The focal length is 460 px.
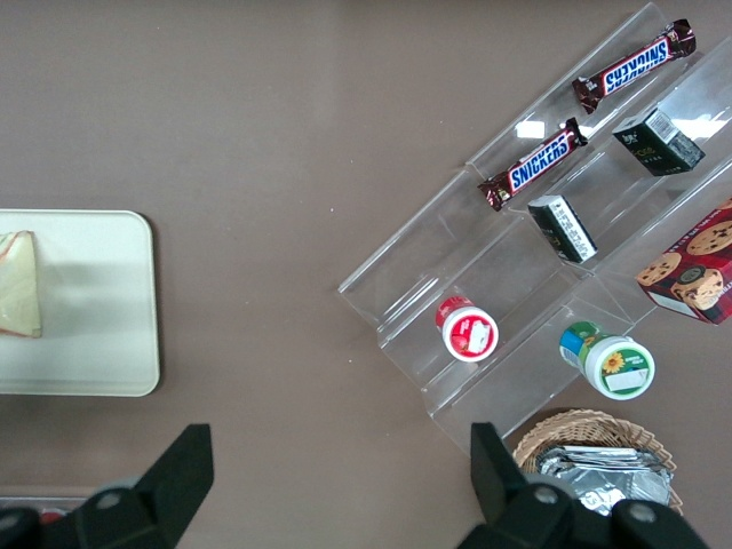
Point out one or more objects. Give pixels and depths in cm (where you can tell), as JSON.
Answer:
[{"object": "tray", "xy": [93, 297], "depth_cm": 62.1}, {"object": "sandwich", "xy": [20, 287]}]

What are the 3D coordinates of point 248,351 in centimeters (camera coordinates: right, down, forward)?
(-17.2, 11.2, 62.7)

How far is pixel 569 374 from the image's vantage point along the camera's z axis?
537 mm

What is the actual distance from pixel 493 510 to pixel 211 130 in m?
0.579

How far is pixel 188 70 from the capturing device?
0.576 meters

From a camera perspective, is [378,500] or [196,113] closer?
[196,113]

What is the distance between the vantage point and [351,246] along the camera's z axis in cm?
60.4

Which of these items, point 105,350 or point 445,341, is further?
point 105,350

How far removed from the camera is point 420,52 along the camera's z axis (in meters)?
0.565

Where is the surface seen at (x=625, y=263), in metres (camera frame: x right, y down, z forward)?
(0.280, -0.008, 0.508)

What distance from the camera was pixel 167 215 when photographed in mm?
603

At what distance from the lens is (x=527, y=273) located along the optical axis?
60.3 cm

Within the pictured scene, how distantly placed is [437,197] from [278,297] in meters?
0.251

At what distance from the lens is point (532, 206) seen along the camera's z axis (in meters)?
0.474

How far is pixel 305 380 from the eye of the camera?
63.0 centimetres

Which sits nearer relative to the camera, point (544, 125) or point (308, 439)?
point (544, 125)

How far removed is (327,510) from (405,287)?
13.73 inches

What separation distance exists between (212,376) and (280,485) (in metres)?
0.187
